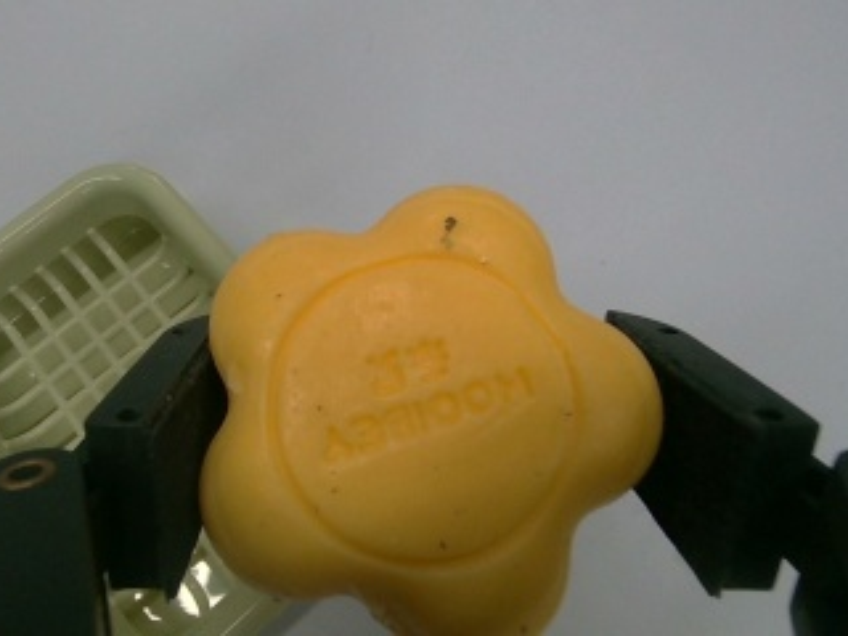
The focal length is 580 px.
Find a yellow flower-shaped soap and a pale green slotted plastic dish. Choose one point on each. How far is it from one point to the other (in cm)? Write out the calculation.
Yellow flower-shaped soap: pixel (443, 417), depth ~ 6.4 cm
Pale green slotted plastic dish: pixel (22, 332), depth ~ 16.1 cm
Offset in the image plane ~ 10.4 cm
Depth offset = 16.1 - 6.4 = 9.7 cm
Distance = sqrt(offset in the image plane**2 + depth offset**2) = sqrt(10.4**2 + 9.7**2) = 14.2 cm
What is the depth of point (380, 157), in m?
0.192
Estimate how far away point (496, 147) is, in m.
0.192
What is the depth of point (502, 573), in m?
0.063
